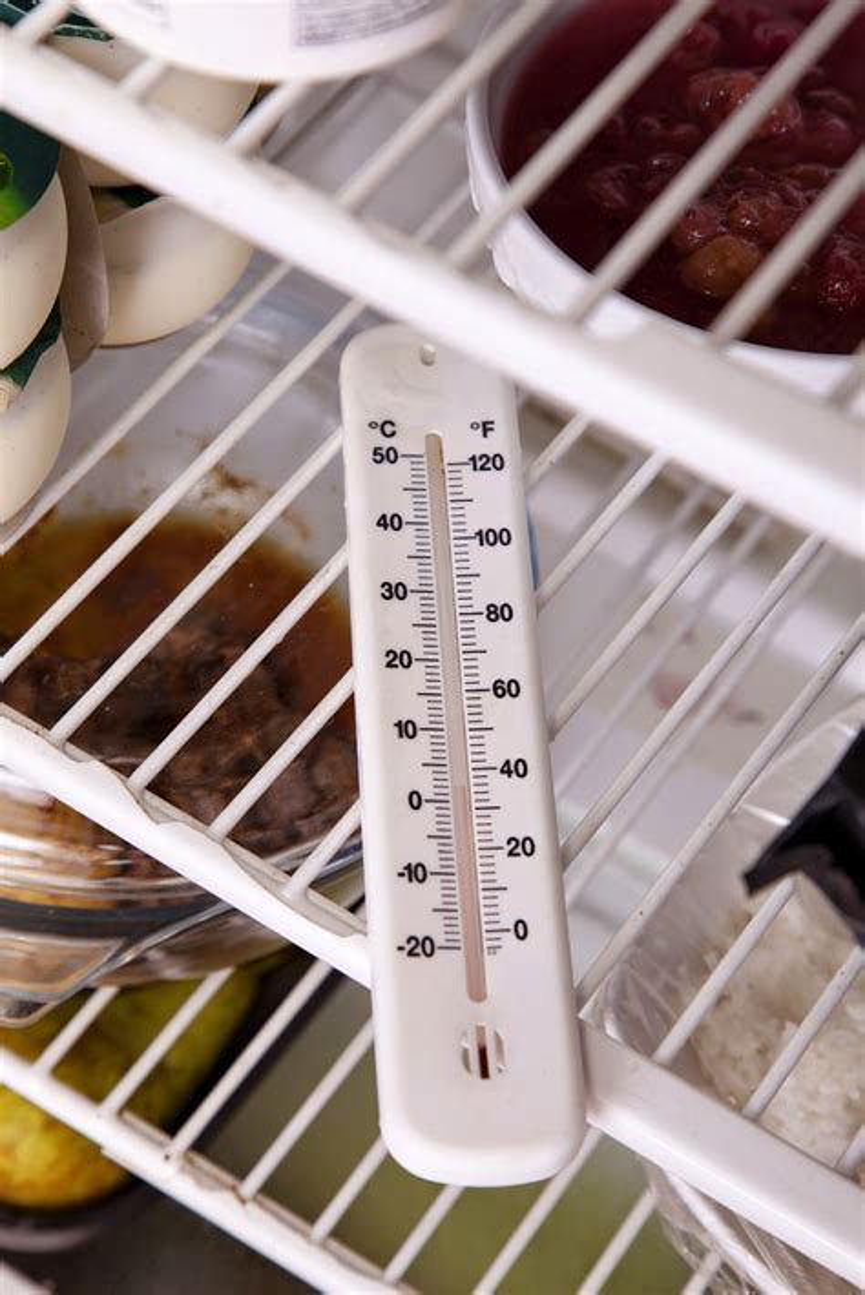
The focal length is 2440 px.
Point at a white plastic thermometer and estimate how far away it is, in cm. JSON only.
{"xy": [451, 770], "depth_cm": 54.7}
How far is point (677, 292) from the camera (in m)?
0.56
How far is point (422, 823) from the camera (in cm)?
54.0
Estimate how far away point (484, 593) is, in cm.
56.6
